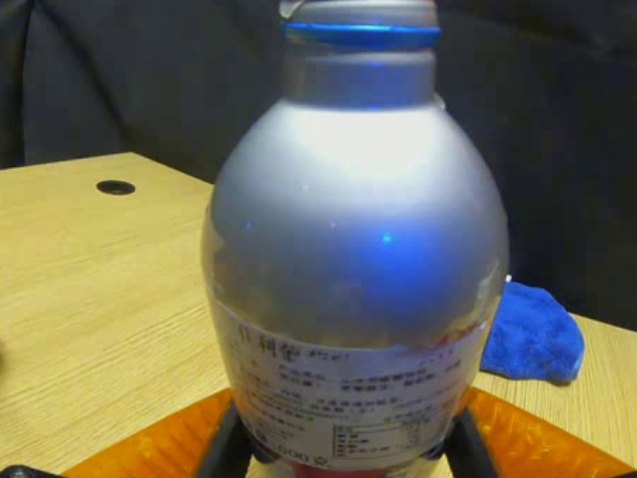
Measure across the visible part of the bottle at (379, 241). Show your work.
Actual span ≈ 5.6 cm
Edge pixels: (213, 189), (503, 280)
Apparent span = √((503 - 213)² + (280 - 189)²) = 304 px
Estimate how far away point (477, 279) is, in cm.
7.4
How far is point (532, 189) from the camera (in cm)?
37.9
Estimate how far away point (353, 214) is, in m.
0.07
